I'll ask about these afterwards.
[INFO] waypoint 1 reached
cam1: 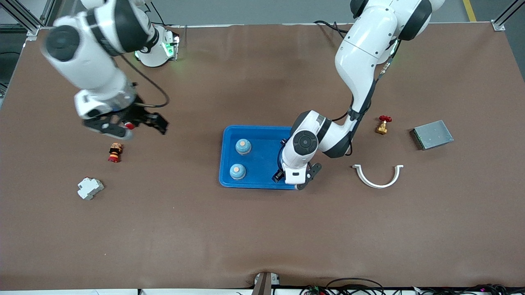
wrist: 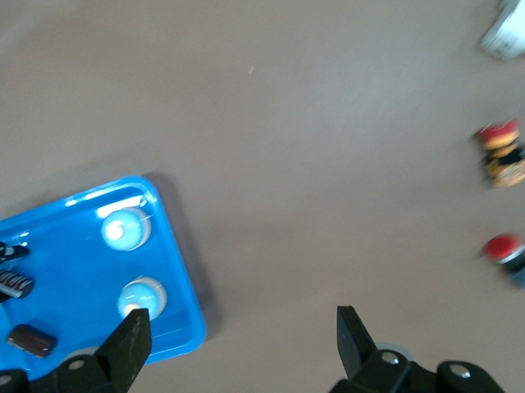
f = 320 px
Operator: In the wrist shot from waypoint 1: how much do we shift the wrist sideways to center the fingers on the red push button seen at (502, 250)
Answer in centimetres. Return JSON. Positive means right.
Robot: {"right_cm": 32.4}
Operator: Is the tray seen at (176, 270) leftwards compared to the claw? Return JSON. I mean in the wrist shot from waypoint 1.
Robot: {"result": true}
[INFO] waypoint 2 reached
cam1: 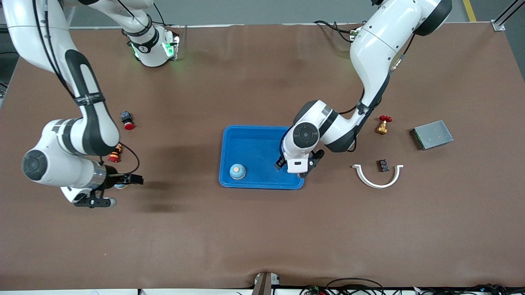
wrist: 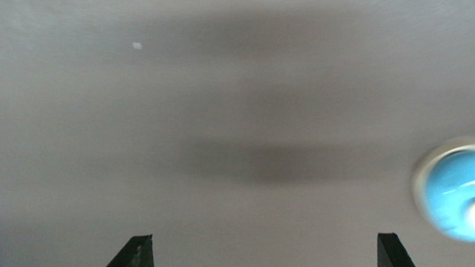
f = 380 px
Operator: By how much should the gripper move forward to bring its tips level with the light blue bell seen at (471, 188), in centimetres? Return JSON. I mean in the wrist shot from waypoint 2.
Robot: {"result_cm": 6.1}
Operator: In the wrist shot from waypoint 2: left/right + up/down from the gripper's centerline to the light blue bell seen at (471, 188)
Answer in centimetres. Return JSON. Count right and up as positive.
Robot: {"right_cm": 11.9, "up_cm": 0.1}
